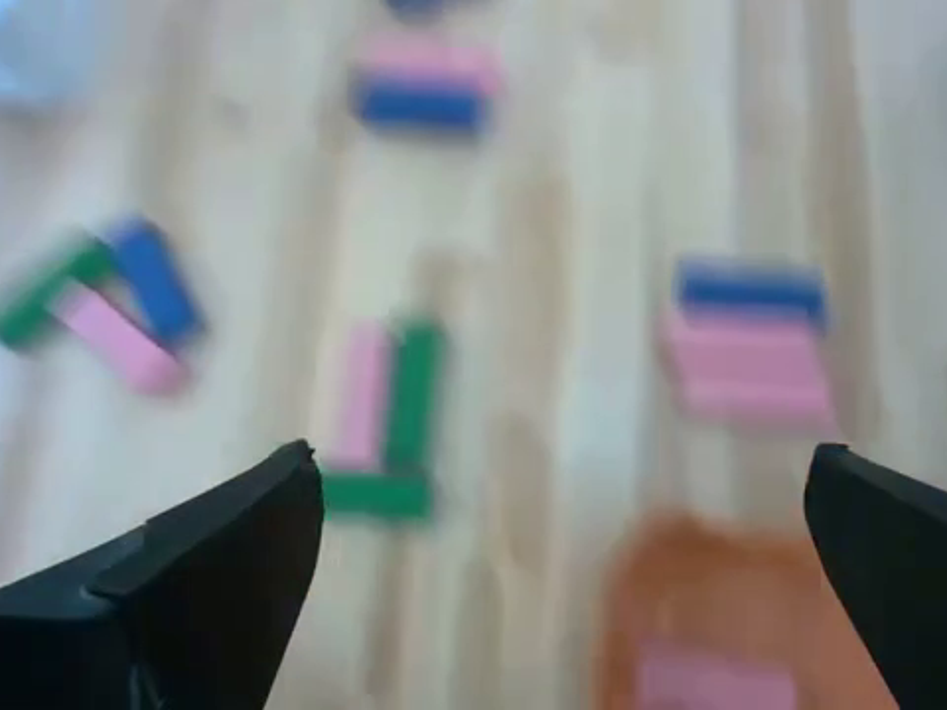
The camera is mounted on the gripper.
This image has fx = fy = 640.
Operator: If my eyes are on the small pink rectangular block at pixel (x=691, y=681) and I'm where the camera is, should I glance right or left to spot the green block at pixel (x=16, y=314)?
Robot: left
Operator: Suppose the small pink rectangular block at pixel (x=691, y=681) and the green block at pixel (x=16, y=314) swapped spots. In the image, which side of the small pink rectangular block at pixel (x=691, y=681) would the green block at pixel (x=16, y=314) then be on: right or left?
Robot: right
